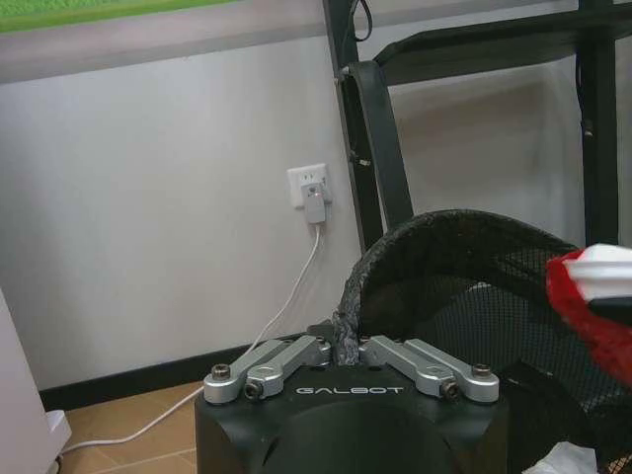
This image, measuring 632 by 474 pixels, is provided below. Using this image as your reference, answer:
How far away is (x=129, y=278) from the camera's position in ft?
2.72

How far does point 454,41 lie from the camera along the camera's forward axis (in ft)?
1.75

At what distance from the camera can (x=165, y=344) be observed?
0.86 metres

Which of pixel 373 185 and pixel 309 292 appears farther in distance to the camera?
pixel 309 292

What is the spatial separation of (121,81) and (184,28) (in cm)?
15.9

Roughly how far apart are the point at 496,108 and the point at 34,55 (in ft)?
3.08

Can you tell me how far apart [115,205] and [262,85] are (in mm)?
389

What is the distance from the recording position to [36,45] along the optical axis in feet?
2.37

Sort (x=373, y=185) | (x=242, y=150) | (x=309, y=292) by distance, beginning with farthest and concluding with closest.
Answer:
(x=309, y=292) → (x=242, y=150) → (x=373, y=185)

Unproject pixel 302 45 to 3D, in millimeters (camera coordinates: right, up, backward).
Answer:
(-28, 398, -784)

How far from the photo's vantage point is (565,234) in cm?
94.6

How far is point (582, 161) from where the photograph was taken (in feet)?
2.73

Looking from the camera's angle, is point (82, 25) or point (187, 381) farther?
point (187, 381)

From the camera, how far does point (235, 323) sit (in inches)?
34.48

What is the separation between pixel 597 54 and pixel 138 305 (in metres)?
1.07

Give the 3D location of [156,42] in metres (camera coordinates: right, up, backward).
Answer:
(-0.309, 0.386, -0.747)

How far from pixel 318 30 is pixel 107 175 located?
0.52m

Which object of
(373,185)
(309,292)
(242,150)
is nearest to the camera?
(373,185)

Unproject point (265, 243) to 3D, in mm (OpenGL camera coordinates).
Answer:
(-112, -2, -851)

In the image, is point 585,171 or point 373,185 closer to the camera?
point 373,185

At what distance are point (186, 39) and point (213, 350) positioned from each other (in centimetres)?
65.4

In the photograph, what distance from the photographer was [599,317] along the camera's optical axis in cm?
16.4

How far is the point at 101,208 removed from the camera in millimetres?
793
